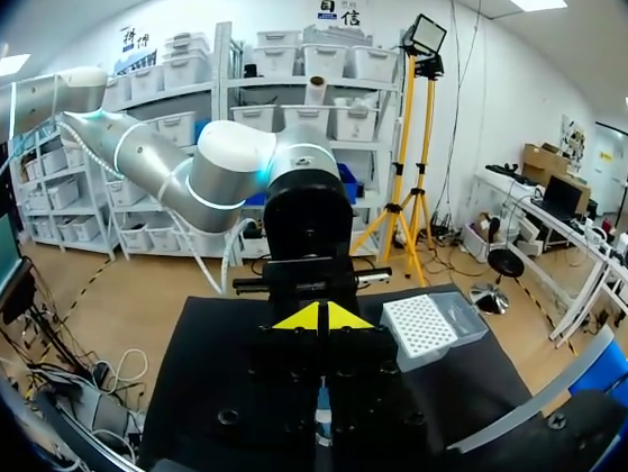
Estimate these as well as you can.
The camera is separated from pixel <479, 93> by 168 cm.
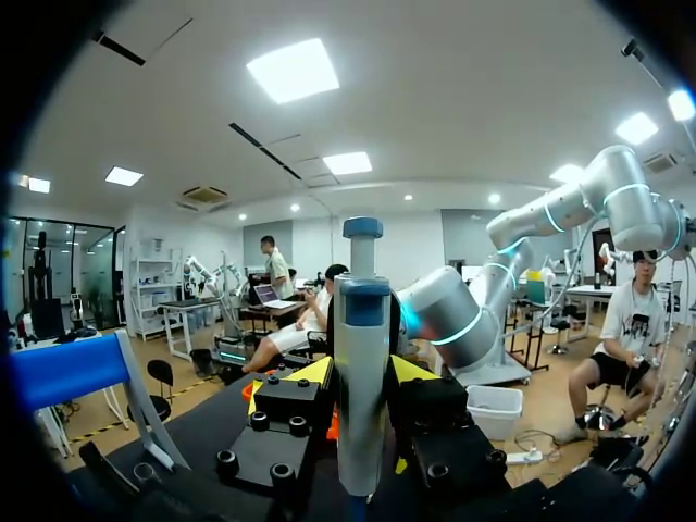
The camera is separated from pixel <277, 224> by 577 cm.
